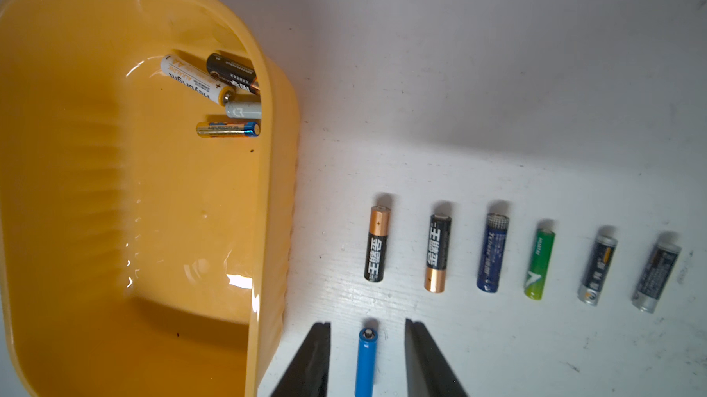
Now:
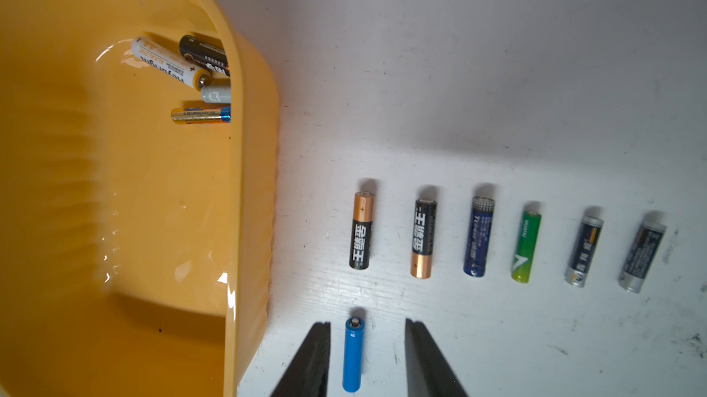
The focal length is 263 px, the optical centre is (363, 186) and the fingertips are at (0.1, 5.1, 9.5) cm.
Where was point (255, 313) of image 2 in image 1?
[273, 322]
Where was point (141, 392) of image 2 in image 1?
[161, 396]
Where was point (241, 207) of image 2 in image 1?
[268, 222]
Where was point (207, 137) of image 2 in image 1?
[230, 150]
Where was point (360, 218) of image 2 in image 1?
[376, 232]
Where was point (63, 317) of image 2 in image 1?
[88, 320]
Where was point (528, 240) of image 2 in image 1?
[542, 258]
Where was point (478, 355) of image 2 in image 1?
[489, 369]
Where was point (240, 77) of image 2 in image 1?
[270, 100]
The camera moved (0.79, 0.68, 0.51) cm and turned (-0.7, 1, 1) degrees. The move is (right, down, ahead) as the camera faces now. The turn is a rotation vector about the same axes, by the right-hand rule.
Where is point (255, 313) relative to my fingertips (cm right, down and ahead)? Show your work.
Match in image 1: (273, 322)
Lens distortion: small
Without the rotation = (273, 322) rotated by (0.7, -1, -1) degrees = (271, 320)
Shift in x = 271 − 255 = 16 px
Pixels from centre = 271 − 363 = -92 px
Depth = (focal length × move right − pixels from centre × move ahead) / shift = (263 × 0.79 − (-92) × 0.51) / 16 = (207.77 − (-46.92)) / 16 = 254.69 / 16 = 15.9 cm
Right of the camera ≈ -6.5 cm
Down from the camera ≈ 7.2 cm
From the fingertips = (right, down, depth) − fingertips = (-6.5, 7.2, 15.9) − (0.1, 5.1, 9.5) = (-6.6, 2.1, 6.4) cm
Between the fingers? no
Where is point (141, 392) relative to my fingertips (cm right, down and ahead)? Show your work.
Match in image 1: (161, 396)
Lens distortion: small
Without the rotation = (161, 396) rotated by (0.7, -1, -1) degrees = (159, 397)
Shift in x = 159 − 141 = 18 px
Pixels from centre = 159 − 363 = -204 px
Depth = (focal length × move right − pixels from centre × move ahead) / shift = (263 × 0.79 − (-204) × 0.51) / 18 = (207.77 − (-104.04)) / 18 = 311.81 / 18 = 17.3 cm
Right of the camera ≈ -14.6 cm
Down from the camera ≈ 12.7 cm
From the fingertips = (right, down, depth) − fingertips = (-14.6, 12.7, 17.3) − (0.1, 5.1, 9.5) = (-14.7, 7.6, 7.8) cm
Between the fingers? no
